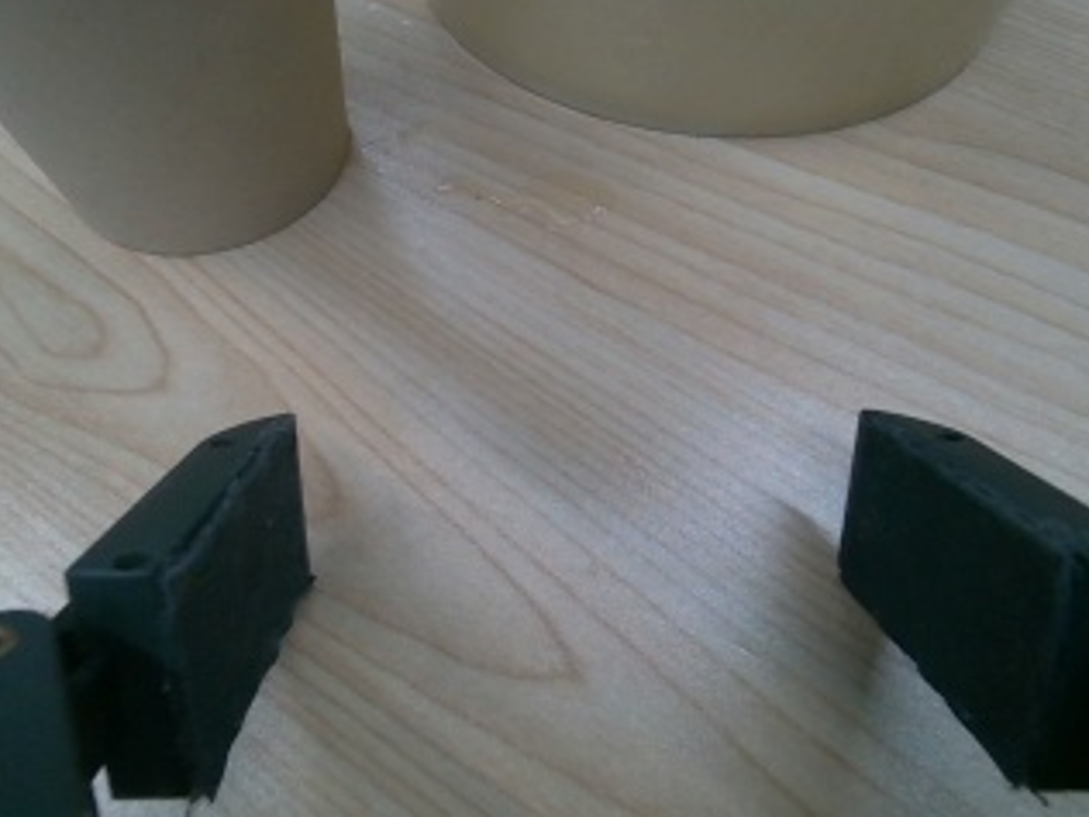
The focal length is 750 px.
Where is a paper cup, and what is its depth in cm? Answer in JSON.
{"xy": [732, 63], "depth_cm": 13.2}
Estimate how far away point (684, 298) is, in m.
0.126
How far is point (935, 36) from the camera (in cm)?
13.6
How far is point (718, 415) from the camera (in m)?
0.115
